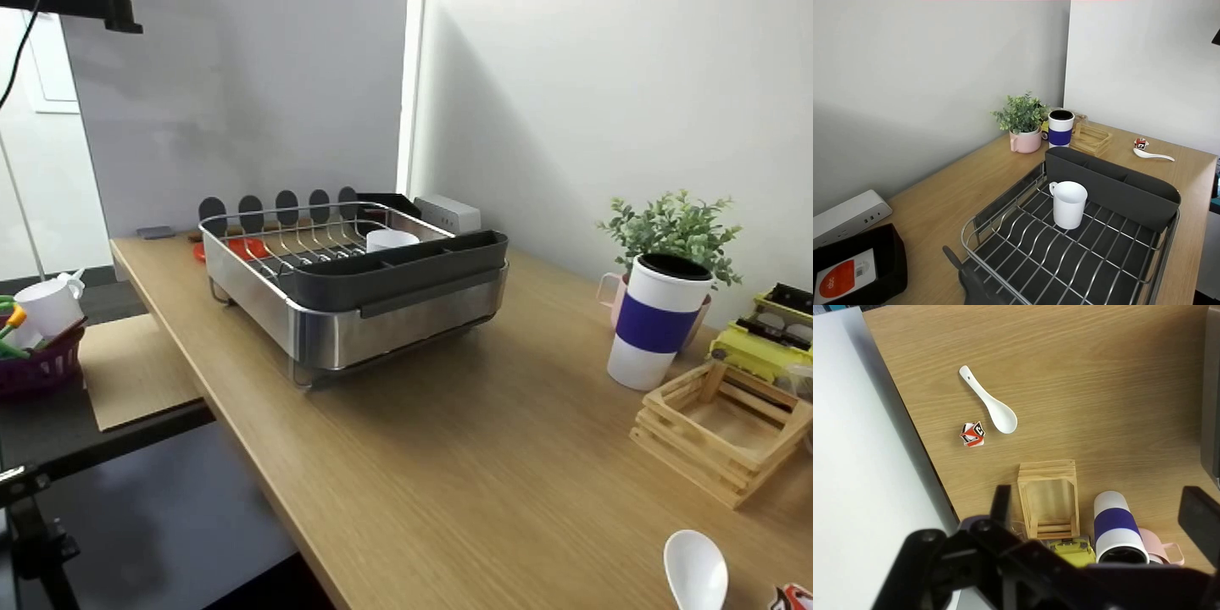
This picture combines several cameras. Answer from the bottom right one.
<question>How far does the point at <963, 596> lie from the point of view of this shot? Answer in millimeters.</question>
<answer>929 mm.</answer>
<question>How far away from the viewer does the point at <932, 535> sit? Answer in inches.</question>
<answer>4.3 in.</answer>
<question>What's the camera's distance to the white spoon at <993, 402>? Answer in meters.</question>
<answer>0.553 m.</answer>
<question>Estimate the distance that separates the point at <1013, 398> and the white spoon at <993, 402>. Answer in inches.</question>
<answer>1.4 in.</answer>
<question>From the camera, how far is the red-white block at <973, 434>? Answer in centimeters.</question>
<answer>57.3 cm.</answer>
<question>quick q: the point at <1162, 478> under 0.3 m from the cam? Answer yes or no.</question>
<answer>No.</answer>
